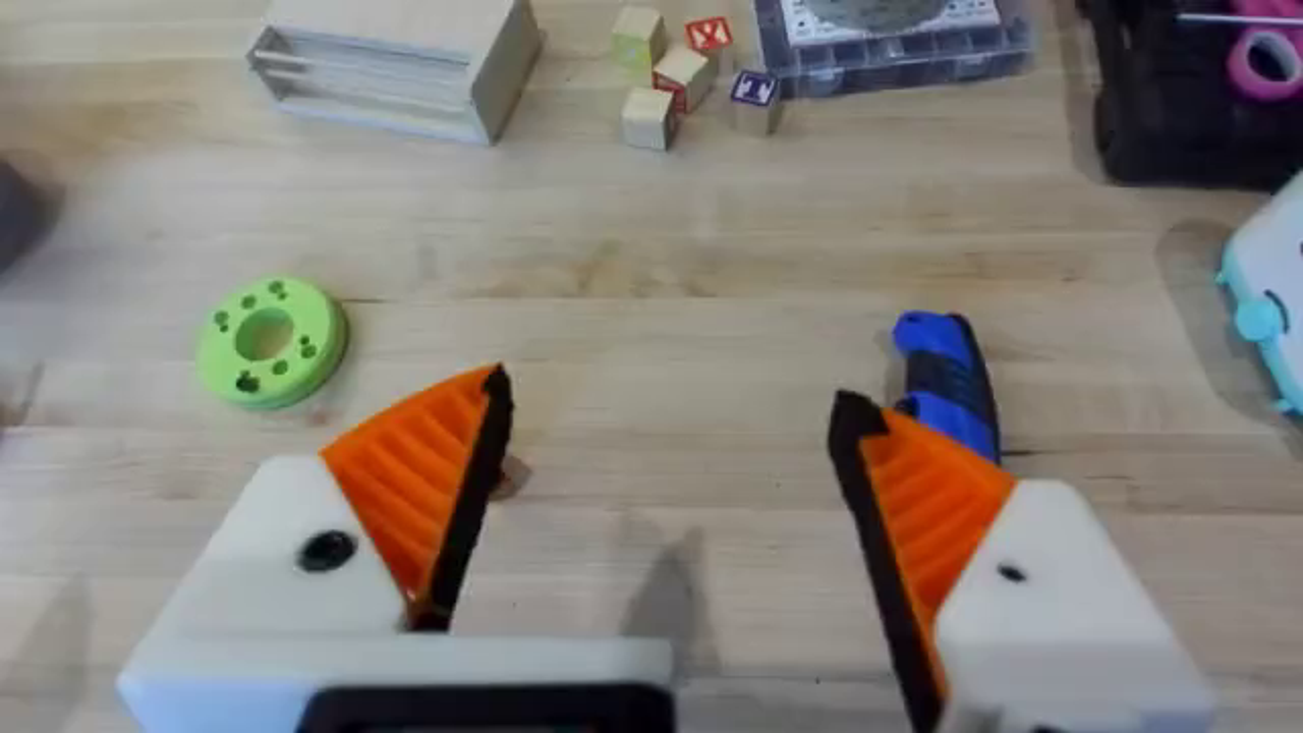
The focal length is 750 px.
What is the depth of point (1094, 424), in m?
0.425
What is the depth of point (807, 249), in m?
0.488
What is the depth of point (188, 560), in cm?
42.9
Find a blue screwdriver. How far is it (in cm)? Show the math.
Location: (941, 377)
Edge pixels: (902, 388), (989, 385)
Apparent size = sqrt((989 - 902)^2 + (388 - 385)^2) = 87 px
Real size ≈ 4.5 cm
Distance from the camera = focal length * real size / apparent size = 750 * 4.5 / 87 = 38.8 cm
